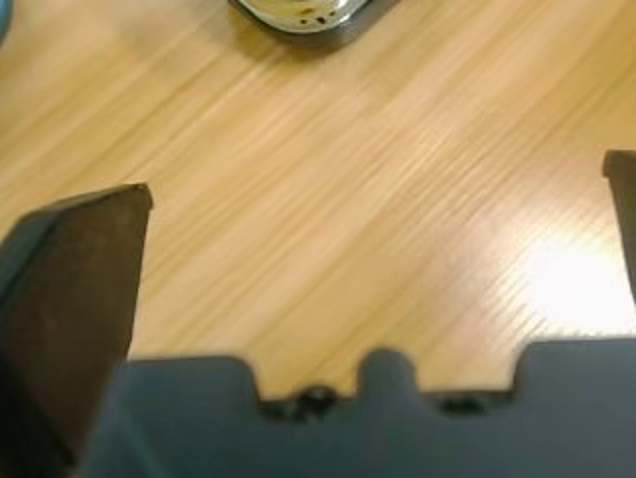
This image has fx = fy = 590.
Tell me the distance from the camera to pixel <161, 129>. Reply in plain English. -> The distance between the lens and pixel <161, 129> is 28.0 cm.
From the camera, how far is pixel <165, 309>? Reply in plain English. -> The camera is separated from pixel <165, 309> by 26.0 cm.
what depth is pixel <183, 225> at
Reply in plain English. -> From the lens, pixel <183, 225> is about 26.9 cm away.
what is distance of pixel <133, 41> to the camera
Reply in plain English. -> Pixel <133, 41> has a depth from the camera of 29.2 cm.
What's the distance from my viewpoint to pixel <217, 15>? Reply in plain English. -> Measured from the camera, pixel <217, 15> is 29.5 cm away.
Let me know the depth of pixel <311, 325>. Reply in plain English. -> By my estimate, pixel <311, 325> is 25.6 cm from the camera.
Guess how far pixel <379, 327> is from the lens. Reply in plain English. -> Pixel <379, 327> has a depth from the camera of 25.5 cm.
